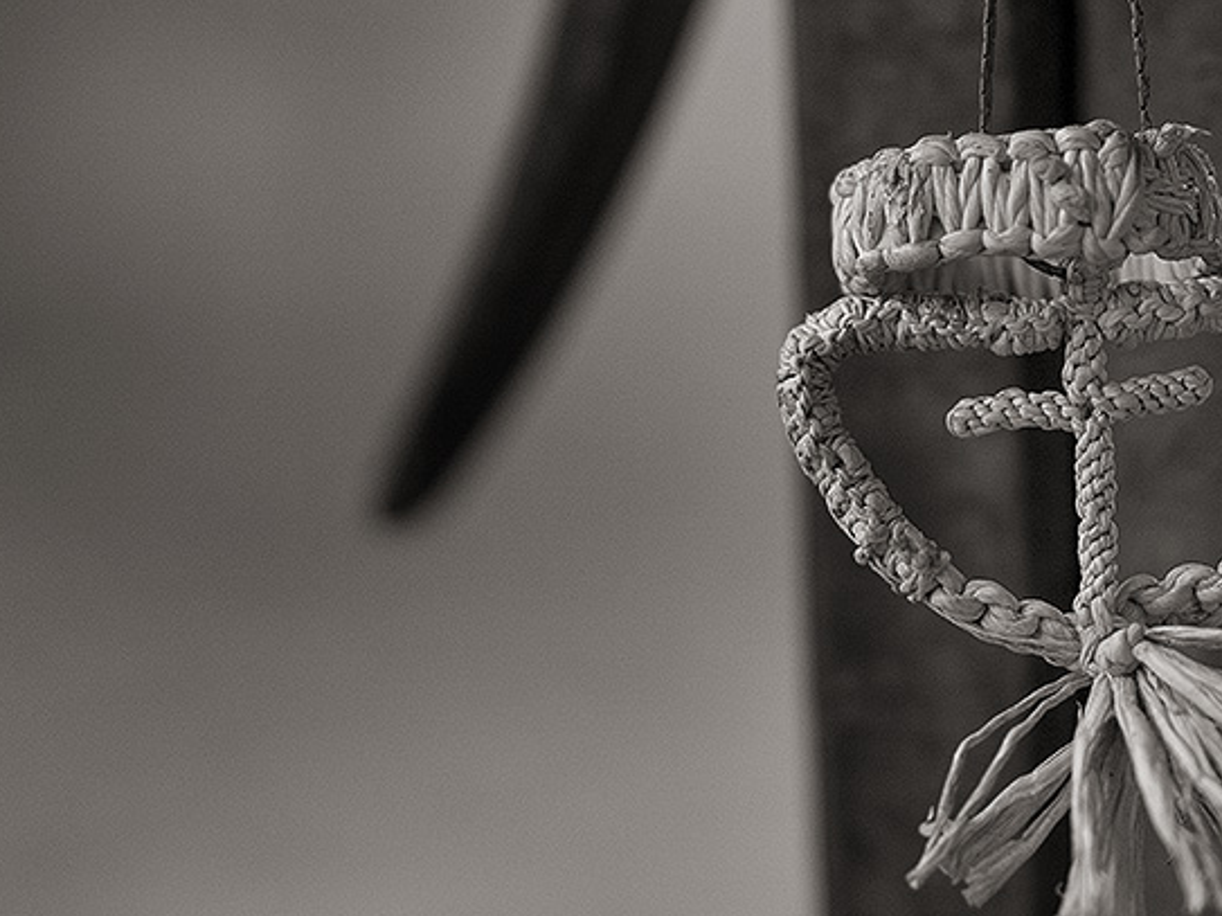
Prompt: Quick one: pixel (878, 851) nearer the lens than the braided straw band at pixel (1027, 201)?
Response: No.

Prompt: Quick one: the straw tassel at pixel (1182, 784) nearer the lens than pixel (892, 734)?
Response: Yes.

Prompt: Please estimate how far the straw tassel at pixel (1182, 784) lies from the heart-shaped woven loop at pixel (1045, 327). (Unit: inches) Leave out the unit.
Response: 2.0

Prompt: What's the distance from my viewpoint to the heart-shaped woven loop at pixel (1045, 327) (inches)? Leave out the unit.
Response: 16.9

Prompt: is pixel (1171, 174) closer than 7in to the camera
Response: No.

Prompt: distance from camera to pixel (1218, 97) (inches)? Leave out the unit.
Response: 19.2

